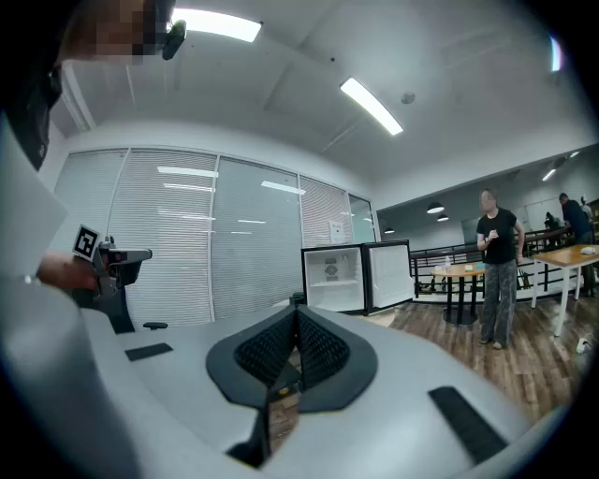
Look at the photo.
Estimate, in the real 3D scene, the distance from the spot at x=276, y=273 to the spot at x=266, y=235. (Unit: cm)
Around 45.6 centimeters
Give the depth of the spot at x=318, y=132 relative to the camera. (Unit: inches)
Around 97.2 inches
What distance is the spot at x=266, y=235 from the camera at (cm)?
Around 159.2 centimeters
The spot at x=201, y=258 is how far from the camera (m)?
Around 1.182 meters
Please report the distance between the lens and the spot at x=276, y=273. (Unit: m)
Around 1.589 meters
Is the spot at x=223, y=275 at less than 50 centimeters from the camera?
No
